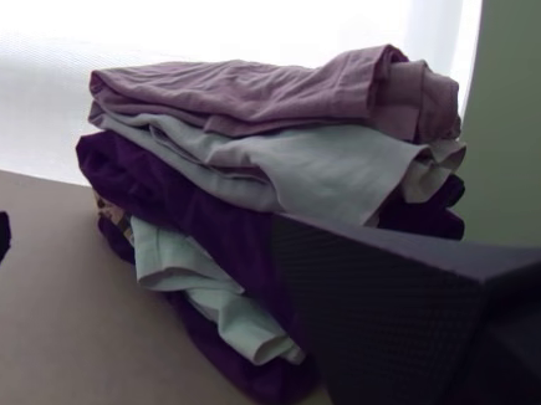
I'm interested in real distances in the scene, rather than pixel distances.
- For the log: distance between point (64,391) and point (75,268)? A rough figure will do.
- 15 cm.
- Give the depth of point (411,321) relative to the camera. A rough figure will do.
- 7 cm.
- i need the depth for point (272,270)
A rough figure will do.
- 27 cm.
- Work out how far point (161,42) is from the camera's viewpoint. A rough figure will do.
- 58 cm.
